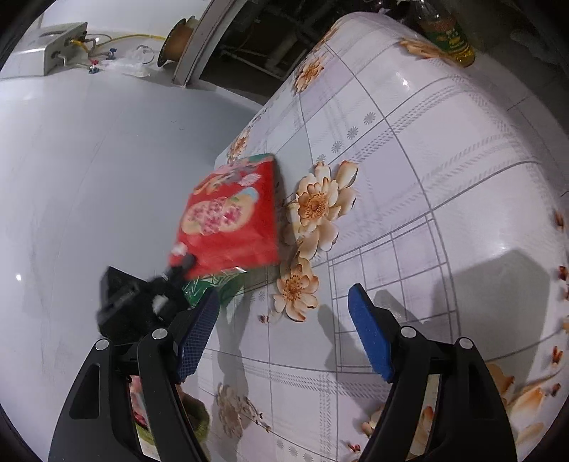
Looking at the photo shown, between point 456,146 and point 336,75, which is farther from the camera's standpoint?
point 336,75

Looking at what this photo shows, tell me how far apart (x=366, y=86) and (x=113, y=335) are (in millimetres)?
386

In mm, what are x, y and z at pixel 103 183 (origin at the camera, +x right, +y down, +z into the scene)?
(-480, -140, 428)

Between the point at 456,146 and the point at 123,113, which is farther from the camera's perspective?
the point at 123,113

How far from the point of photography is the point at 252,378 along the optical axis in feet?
0.795

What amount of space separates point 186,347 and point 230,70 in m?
1.245

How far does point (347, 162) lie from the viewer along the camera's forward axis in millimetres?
193

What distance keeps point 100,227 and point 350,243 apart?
0.549 metres

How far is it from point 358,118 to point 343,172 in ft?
0.202

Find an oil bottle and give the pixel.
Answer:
[448, 36]

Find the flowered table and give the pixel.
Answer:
(444, 160)

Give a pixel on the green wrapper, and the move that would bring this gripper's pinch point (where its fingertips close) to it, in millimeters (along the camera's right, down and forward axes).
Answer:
(197, 289), offset (-129, 45, 176)

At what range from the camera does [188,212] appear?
0.278 m

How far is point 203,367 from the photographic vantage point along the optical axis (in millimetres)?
382

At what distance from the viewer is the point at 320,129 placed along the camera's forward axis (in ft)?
0.794

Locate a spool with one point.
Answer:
(177,39)

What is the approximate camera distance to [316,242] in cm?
20.7

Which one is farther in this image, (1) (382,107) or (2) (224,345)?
(2) (224,345)

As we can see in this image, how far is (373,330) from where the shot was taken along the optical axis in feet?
0.264

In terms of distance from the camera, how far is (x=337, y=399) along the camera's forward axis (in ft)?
0.450

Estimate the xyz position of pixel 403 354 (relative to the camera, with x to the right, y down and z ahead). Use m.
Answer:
(0.044, 0.043, 0.062)
